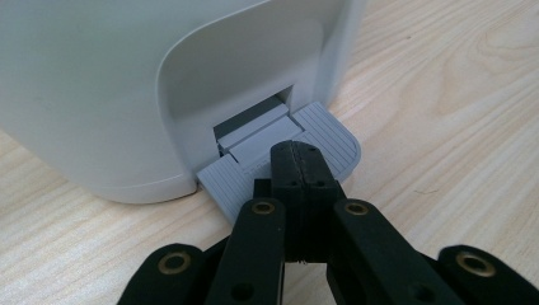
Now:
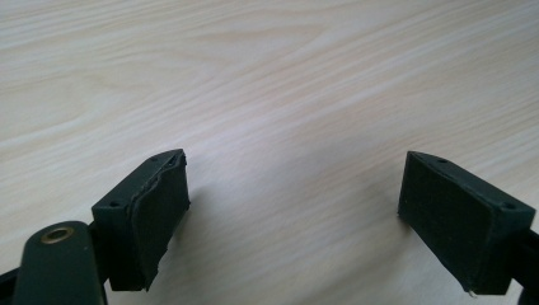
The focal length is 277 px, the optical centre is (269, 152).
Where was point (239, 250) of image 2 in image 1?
out of view
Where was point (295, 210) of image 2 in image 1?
out of view
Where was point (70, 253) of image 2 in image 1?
on the gripper
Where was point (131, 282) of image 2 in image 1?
on the gripper
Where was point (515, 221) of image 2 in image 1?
on the gripper
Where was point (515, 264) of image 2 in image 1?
on the gripper
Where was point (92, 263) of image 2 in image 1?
on the gripper
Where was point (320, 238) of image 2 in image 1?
out of view
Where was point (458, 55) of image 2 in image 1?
out of view
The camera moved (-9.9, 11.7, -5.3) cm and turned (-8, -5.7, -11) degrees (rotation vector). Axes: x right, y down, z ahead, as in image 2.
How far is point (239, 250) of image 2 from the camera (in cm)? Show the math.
Same point in image 1: out of view, so can't triangulate
Estimated depth: about 10.2 cm
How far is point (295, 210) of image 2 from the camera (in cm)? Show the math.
Same point in image 1: out of view, so can't triangulate
Estimated depth: about 10.9 cm
